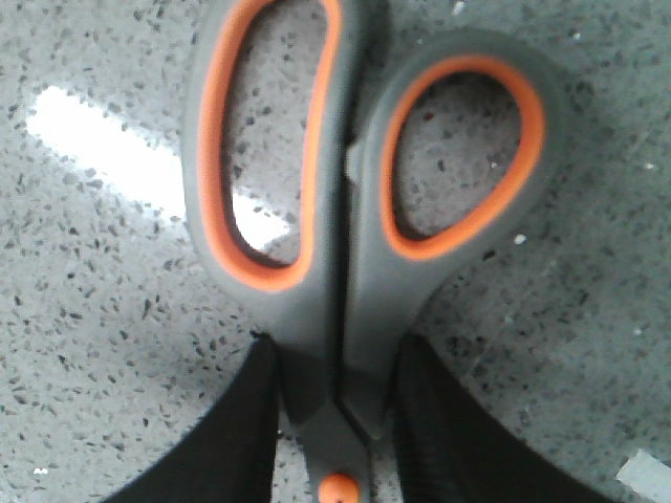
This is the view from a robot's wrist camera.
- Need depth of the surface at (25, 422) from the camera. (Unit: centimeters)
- Looks like 13 cm.
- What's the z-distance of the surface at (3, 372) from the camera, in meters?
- I'd say 0.13 m.
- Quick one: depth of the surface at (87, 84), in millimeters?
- The surface at (87, 84) sits about 113 mm away.
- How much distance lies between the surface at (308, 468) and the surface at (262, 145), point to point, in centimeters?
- 8 cm
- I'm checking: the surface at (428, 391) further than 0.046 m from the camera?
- Yes
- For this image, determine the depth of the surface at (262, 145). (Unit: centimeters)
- 11 cm, roughly.
